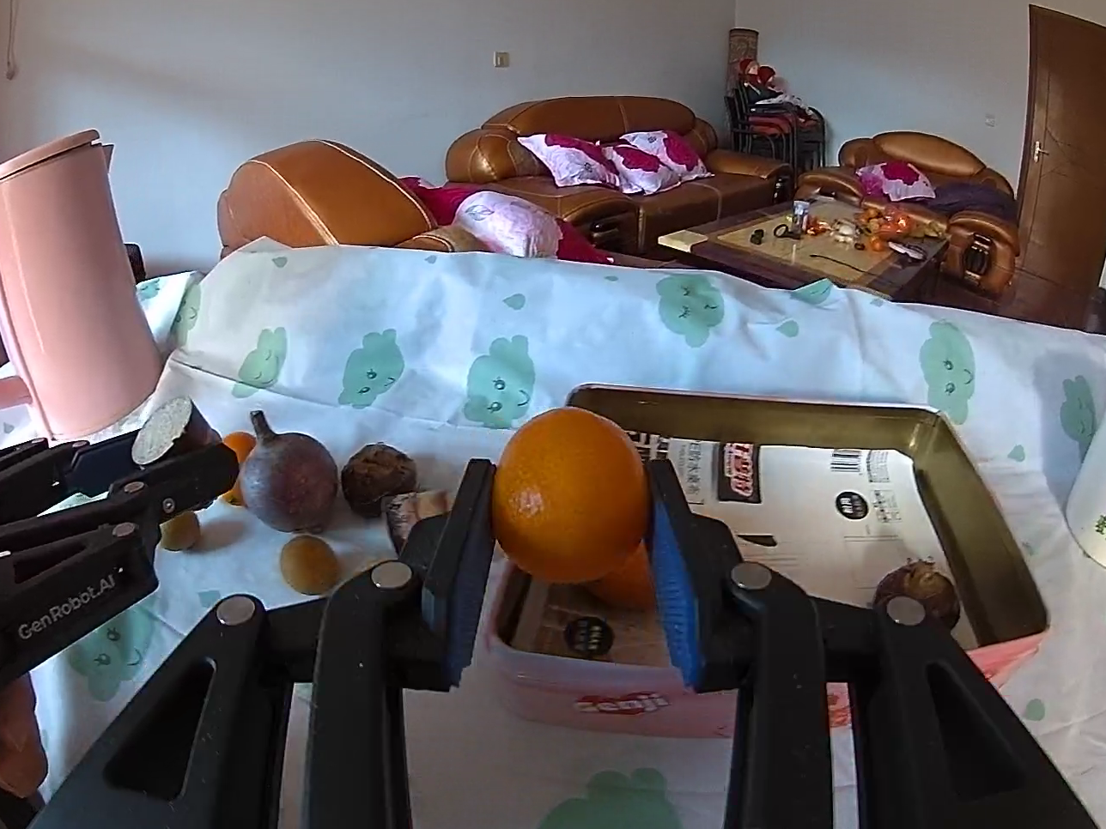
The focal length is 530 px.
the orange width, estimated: 3.3 centimeters
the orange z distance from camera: 10.2 centimeters
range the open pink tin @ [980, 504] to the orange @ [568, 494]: 20.3 centimeters
